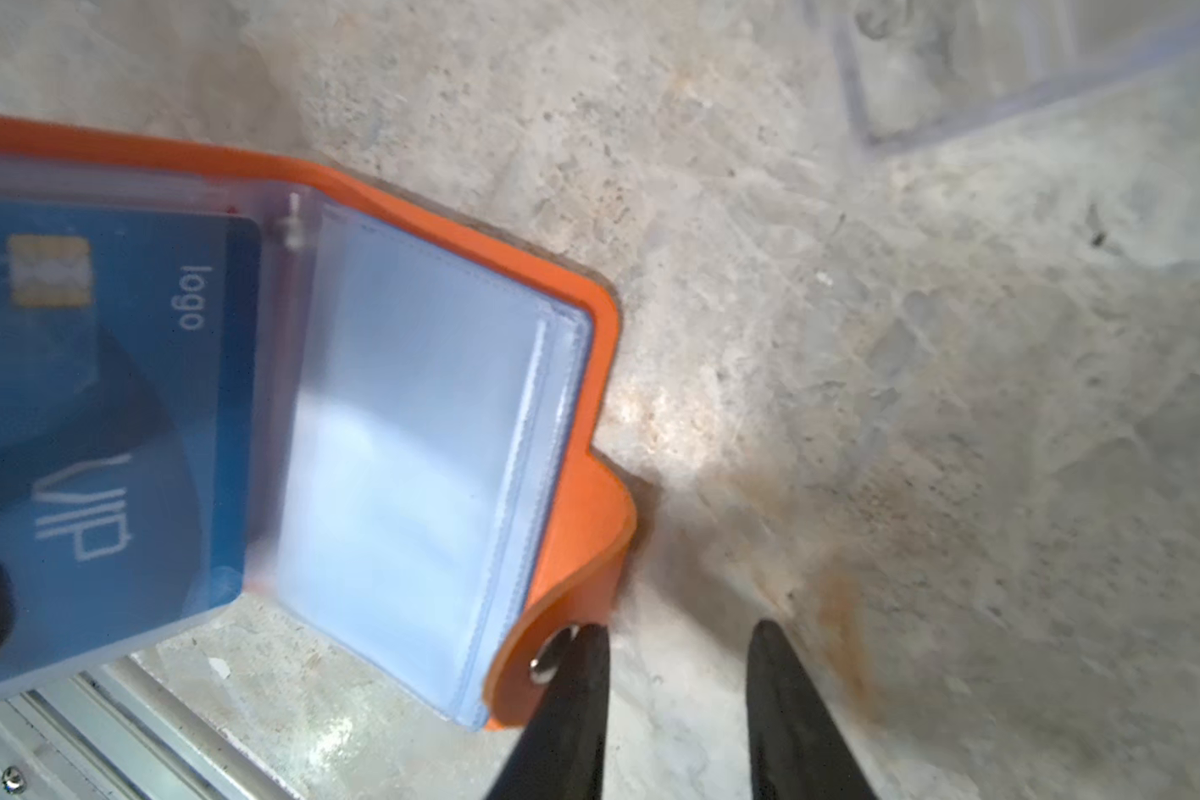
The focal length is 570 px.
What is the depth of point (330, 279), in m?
0.116
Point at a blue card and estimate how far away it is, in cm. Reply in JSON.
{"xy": [67, 321], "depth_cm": 9.1}
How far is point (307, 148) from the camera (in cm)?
12.0
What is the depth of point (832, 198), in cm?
8.7
